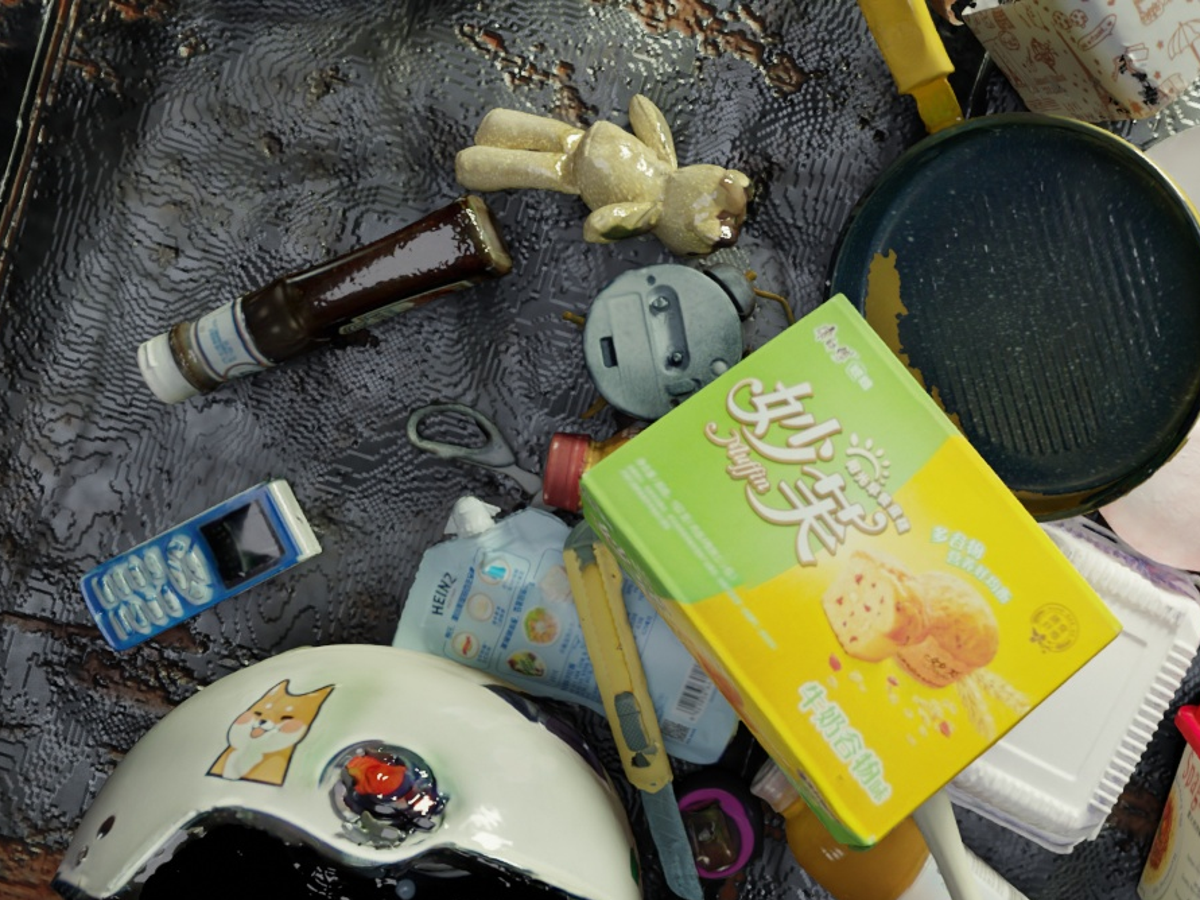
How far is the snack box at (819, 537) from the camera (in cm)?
57.9
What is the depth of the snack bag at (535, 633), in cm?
66.4
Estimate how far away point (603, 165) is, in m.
0.619
